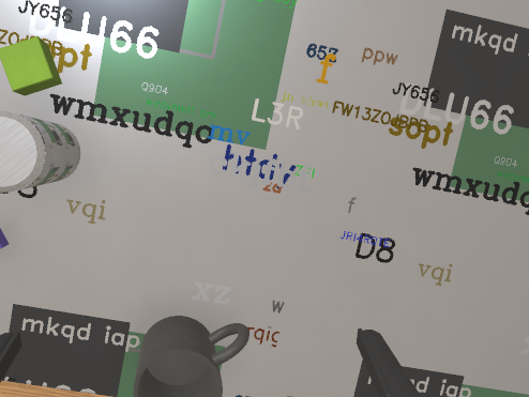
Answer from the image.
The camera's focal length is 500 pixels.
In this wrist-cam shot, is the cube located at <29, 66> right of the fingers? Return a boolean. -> false
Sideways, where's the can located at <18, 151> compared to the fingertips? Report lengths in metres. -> 0.121 m left
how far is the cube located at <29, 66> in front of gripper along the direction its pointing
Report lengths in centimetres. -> approximately 30.8 cm
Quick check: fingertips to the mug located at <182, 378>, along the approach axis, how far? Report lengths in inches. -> approximately 10.7 in
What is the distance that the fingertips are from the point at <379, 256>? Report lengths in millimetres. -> approximately 390 mm
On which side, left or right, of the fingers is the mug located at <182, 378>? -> left
